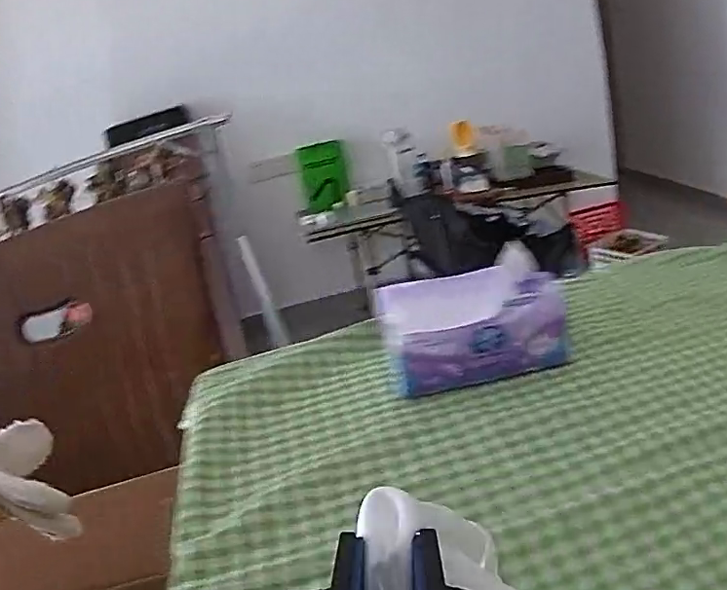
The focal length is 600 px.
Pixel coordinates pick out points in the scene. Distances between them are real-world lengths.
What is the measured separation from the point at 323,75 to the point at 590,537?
2.320 m

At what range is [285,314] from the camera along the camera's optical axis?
254.8 cm

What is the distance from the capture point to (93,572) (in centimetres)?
41.3

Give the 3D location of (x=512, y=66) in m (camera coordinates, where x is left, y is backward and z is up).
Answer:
(-0.636, -2.474, 1.031)

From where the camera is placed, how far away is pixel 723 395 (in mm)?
371

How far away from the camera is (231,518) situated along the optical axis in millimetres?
351

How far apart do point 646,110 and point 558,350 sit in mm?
3987

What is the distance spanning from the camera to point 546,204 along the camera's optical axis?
224.4cm

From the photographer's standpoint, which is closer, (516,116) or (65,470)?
(65,470)

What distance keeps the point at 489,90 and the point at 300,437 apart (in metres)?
2.374

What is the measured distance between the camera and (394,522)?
0.113 metres

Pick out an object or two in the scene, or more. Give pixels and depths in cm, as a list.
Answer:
- thin white glove (390, 565): 10.6 cm
- box (72, 578): 41.0 cm

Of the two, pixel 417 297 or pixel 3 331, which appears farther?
pixel 3 331

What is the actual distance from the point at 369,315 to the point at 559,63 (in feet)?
4.745

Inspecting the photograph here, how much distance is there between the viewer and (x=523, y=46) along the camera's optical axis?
96.67 inches

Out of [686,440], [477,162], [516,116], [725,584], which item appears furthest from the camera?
[516,116]

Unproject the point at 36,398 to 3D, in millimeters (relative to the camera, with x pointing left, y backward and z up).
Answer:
(390, -631, -109)

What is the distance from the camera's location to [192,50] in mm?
2195
